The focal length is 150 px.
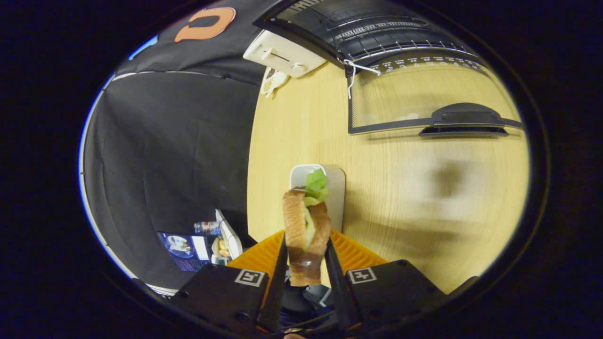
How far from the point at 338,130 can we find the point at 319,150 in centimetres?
4.9

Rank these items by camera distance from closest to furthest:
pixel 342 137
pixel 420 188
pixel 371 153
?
pixel 420 188
pixel 371 153
pixel 342 137

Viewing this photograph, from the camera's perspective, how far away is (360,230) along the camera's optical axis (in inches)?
6.82

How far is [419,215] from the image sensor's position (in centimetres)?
12.6

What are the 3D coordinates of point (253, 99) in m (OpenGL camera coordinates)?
(-0.302, 0.482, -0.735)

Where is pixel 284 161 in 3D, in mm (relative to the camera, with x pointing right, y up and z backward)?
(-42, 24, -297)

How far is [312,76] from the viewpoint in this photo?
281 millimetres

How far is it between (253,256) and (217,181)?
826 millimetres

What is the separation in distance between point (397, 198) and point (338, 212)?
0.254 ft

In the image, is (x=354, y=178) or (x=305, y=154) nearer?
(x=354, y=178)

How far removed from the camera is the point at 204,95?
0.561 meters

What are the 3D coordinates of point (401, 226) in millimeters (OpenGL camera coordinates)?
(110, -71, -138)

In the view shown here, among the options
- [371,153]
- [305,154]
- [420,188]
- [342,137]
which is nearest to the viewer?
[420,188]

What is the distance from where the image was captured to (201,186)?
71.0 centimetres

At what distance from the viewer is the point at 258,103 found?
45.3 cm

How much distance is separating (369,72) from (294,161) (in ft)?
0.745

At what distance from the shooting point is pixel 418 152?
13.7cm

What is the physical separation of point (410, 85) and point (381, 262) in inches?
9.26

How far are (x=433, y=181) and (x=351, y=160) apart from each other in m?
0.115

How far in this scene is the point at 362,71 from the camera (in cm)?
18.0

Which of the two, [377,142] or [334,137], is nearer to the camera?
[377,142]

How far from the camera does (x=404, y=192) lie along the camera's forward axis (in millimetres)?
144

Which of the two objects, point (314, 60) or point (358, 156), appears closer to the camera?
point (358, 156)
